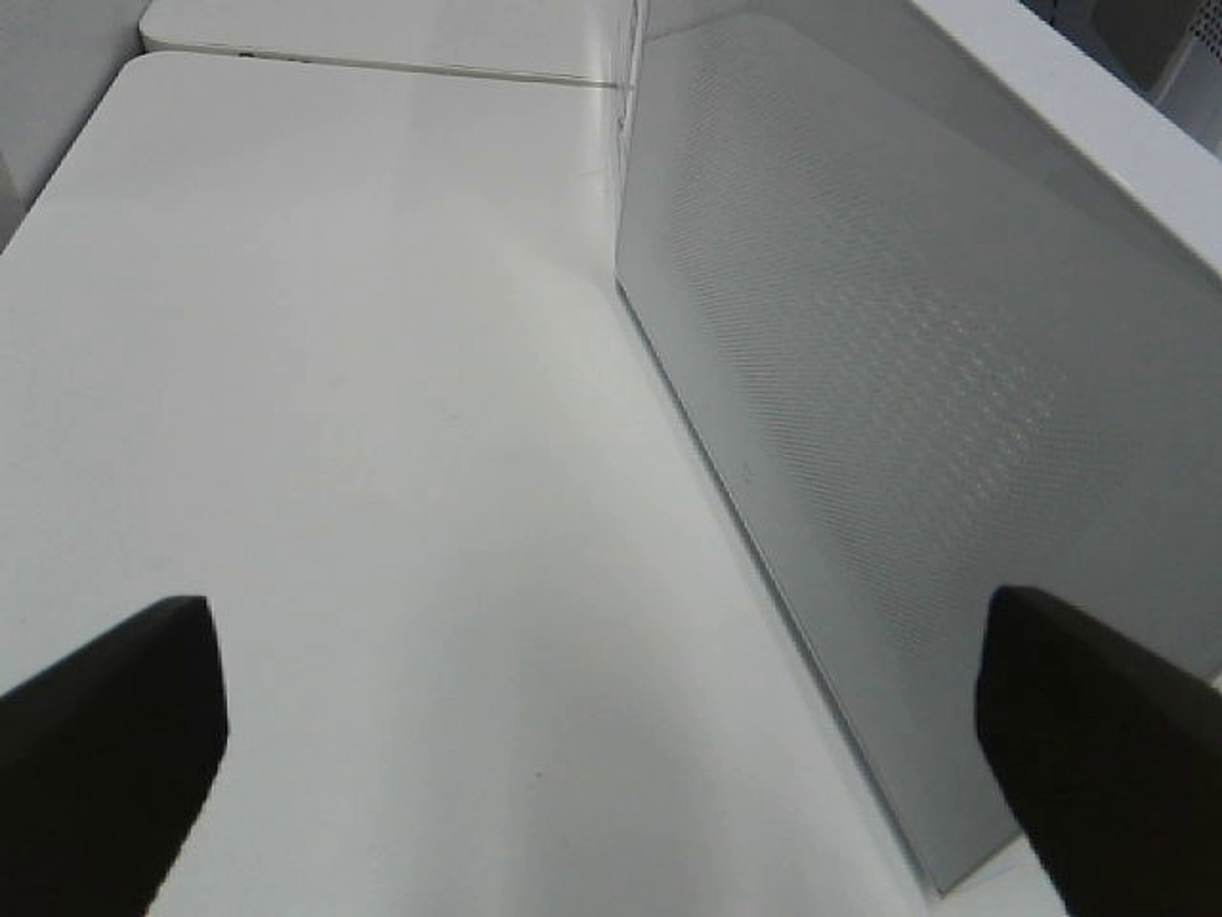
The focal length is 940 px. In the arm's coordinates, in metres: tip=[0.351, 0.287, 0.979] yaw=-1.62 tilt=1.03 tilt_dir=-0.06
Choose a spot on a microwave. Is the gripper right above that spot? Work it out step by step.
Microwave: at (917, 440)
Where the gripper would land: below the picture
Error right in the picture ≈ 0.104 m
Error up in the picture ≈ 0.129 m
Picture right, in the arm's axes = (cos(yaw), sin(yaw)) = (cos(-1.62), sin(-1.62)) = (-0.049, -0.999)
Picture up, in the arm's axes = (-sin(yaw), cos(yaw)) = (0.999, -0.049)
Move = error right × picture right + error up × picture up = 0.104 × (-0.049, -0.999) + 0.129 × (0.999, -0.049) = (0.124, -0.110) m
Goal = tip + move = (0.351, 0.287) + (0.124, -0.110) = (0.475, 0.177) m
Distance to move = √(0.124² + (-0.110)²) = 0.166 m
Lined up (within 0.02 m)? 0.166 ≥ 0.02, so no
